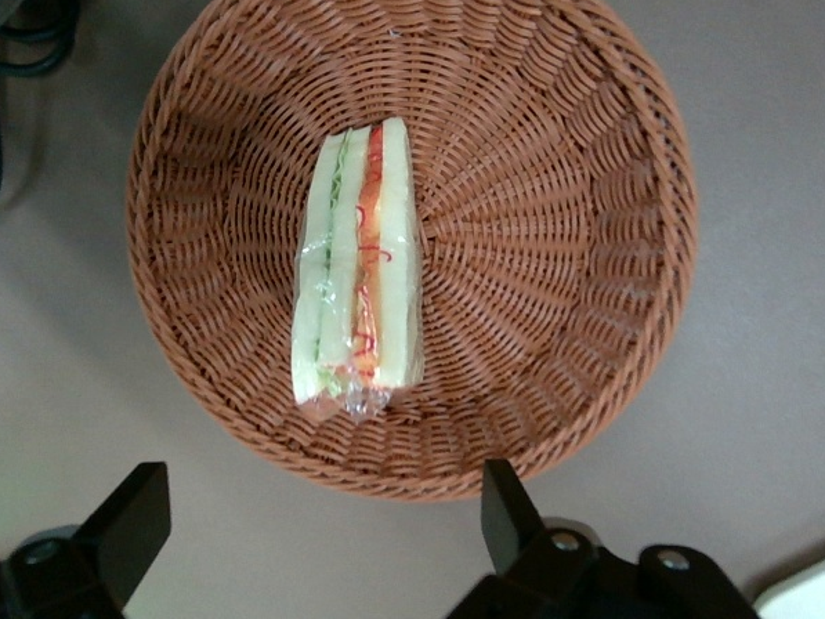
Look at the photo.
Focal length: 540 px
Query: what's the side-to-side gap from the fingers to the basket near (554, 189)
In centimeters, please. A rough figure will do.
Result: 10 cm to the right, roughly.
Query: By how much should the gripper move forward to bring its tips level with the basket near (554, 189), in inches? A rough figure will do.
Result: 6 in ahead.
